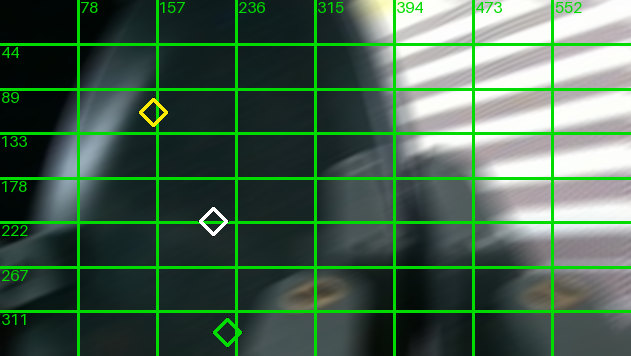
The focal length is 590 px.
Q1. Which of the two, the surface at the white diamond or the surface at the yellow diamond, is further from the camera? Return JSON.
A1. {"estimate": "surface at the yellow diamond"}

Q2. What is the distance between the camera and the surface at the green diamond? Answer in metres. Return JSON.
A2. {"estimate_m": 0.171}

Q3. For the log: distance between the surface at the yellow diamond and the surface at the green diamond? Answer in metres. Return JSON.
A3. {"estimate_m": 0.092}

